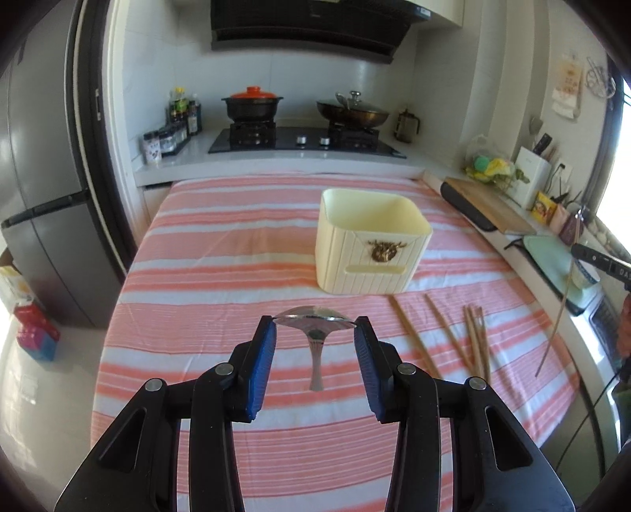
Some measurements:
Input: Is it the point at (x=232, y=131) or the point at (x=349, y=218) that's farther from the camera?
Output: That would be the point at (x=232, y=131).
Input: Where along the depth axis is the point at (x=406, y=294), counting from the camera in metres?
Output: I'd estimate 0.397 meters.
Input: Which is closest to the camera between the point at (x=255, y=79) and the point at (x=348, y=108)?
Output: The point at (x=348, y=108), it seems.
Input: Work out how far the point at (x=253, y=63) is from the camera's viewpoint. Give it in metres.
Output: I'd estimate 0.859 meters.
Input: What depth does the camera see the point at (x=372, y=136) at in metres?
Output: Around 0.904 meters.
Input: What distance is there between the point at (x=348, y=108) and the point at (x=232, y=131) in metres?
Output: Roughly 0.448 meters.
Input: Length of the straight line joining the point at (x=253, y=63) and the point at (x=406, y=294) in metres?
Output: Looks like 1.197 meters.
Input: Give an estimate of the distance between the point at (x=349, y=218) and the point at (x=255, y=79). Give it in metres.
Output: Looks like 1.012 meters.
